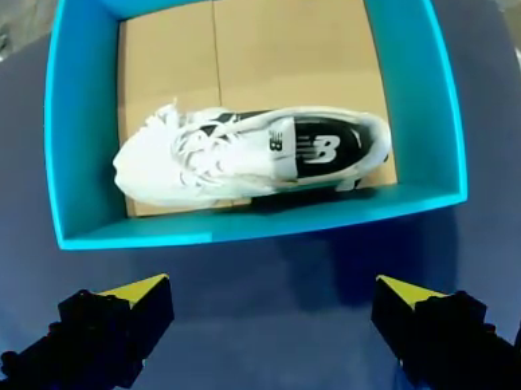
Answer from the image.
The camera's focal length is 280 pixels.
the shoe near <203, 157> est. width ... 7 centimeters
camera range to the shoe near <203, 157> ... 25 centimeters
